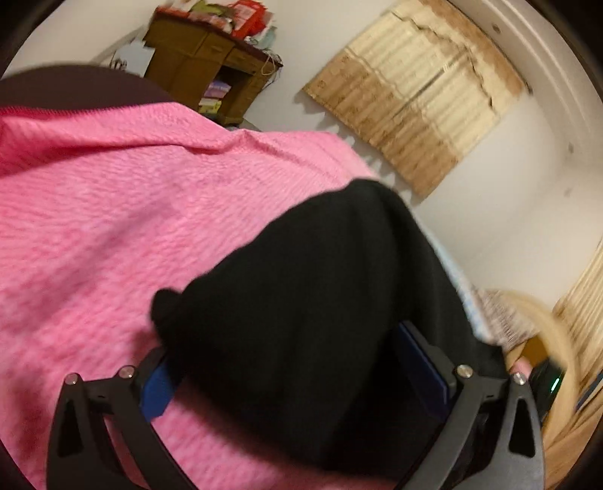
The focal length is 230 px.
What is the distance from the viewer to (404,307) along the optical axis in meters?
0.109

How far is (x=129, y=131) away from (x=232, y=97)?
181.7cm

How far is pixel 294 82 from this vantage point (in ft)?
5.225

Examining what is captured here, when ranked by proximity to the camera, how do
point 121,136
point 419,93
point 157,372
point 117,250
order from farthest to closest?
point 419,93 > point 121,136 > point 117,250 > point 157,372

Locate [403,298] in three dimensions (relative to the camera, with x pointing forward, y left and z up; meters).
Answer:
(0.110, -0.056, -0.022)

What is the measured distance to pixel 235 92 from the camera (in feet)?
4.723

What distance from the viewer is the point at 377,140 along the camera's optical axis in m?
1.659

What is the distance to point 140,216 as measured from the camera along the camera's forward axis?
0.113 metres

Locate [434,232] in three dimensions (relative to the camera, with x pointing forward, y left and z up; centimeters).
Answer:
(193.4, -133.7, 23.9)

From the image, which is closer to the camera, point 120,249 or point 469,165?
point 120,249

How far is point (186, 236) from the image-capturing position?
0.443 feet

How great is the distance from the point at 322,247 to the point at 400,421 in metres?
0.099

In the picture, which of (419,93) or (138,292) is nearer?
(138,292)

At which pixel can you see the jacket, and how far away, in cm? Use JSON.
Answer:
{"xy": [320, 302], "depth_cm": 10.5}

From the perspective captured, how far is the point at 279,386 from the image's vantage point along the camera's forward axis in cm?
8.6

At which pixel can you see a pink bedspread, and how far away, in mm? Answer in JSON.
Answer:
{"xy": [113, 226], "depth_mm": 94}

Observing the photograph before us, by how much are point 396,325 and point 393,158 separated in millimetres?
1971

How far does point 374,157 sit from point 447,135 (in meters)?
0.719

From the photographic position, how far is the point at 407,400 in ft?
0.284
